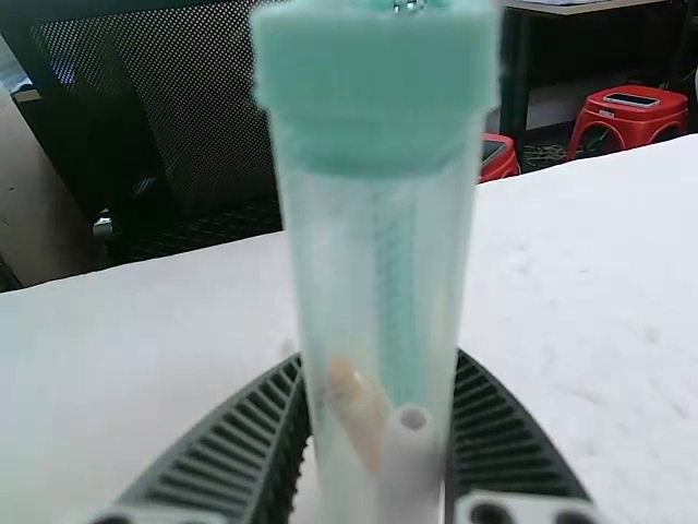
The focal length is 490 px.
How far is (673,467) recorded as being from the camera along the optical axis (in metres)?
0.24

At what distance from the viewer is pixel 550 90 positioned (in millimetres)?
2165

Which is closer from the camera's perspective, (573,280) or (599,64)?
(573,280)

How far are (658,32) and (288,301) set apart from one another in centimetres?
231.0

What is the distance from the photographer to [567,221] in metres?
0.46

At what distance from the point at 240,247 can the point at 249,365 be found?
0.15 m

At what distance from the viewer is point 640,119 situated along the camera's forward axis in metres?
1.53

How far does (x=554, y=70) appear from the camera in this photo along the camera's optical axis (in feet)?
6.93

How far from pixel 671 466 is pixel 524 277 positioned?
0.17 metres

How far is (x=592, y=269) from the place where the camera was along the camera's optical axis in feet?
1.28

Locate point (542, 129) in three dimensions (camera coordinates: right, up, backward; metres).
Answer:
(0.864, 0.618, -2.228)

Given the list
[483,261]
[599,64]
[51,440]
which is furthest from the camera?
[599,64]

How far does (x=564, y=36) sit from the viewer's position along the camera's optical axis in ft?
6.68

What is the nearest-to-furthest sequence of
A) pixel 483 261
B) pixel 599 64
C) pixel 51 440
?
1. pixel 51 440
2. pixel 483 261
3. pixel 599 64

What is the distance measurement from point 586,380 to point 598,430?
1.46 inches

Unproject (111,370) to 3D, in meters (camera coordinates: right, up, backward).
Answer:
(-0.162, -0.071, -0.336)

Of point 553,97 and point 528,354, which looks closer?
point 528,354

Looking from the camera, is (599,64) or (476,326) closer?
(476,326)

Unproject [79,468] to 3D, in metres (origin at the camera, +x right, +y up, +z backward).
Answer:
(-0.150, -0.112, -0.273)

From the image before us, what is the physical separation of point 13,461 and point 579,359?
1.135 feet

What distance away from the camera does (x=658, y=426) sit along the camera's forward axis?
10.43 inches

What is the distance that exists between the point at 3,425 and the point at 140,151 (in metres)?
0.47

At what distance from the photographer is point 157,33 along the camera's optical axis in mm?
621
